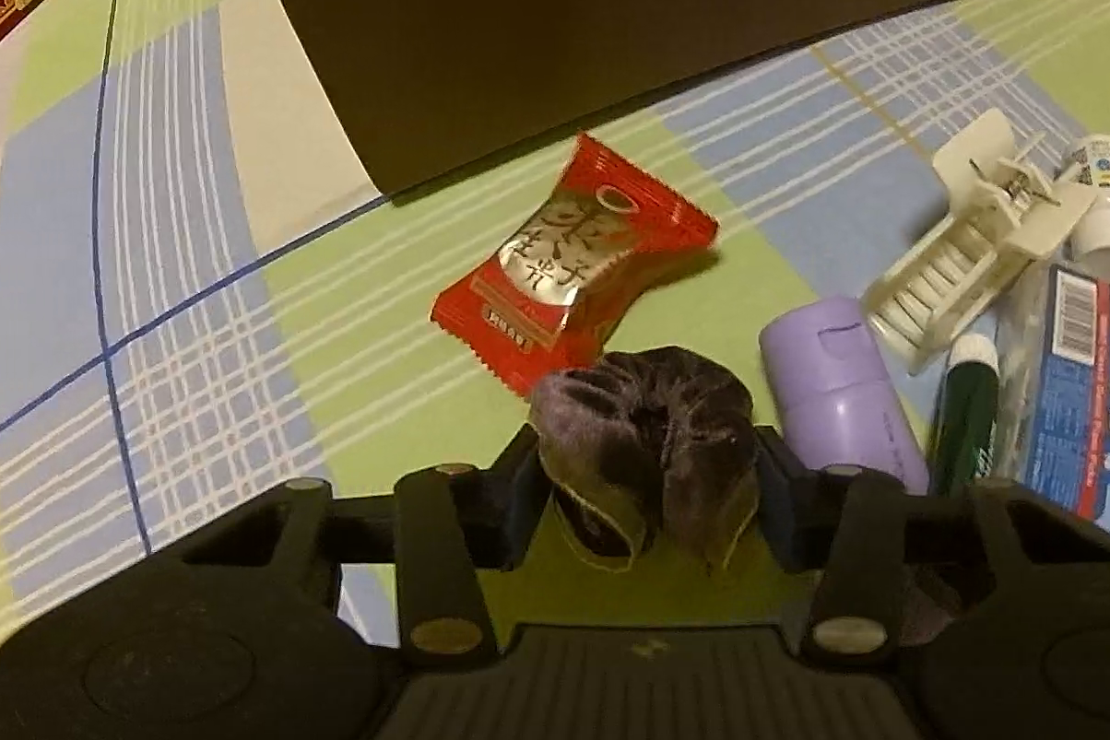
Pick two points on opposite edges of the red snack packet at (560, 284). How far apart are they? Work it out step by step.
Real span: about 6.9 cm
Opposite edges: (488, 367), (654, 179)
Span in the image = sqrt((654 - 488)^2 + (367 - 179)^2) = 251 px
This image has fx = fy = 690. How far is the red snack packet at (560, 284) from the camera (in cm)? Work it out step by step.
Distance from the camera = focal length * real span / span in the image = 690 * 6.9 / 251 = 19.0 cm
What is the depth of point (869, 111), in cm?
23.5
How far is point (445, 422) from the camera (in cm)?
17.9
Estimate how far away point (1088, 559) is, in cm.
6.9
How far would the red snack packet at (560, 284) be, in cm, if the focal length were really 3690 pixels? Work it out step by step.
Distance from the camera = focal length * real span / span in the image = 3690 * 6.9 / 251 = 101.4 cm
